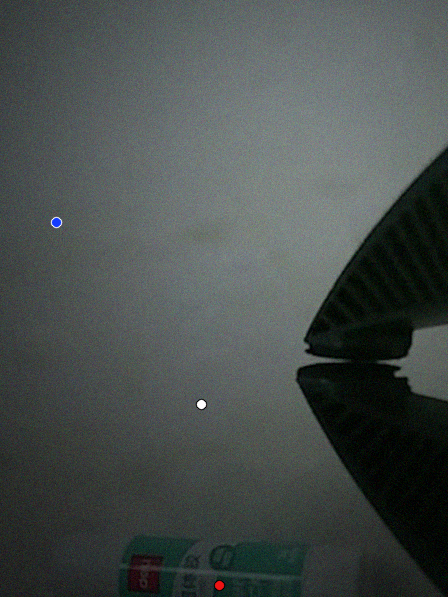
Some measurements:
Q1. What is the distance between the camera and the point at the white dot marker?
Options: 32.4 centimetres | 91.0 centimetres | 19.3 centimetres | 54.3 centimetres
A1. 19.3 centimetres

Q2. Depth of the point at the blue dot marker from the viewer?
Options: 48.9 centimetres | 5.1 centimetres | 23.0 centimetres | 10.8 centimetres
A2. 23.0 centimetres

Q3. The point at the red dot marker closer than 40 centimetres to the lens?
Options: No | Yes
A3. Yes

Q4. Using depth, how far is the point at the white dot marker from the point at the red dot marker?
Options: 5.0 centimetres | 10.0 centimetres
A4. 5.0 centimetres

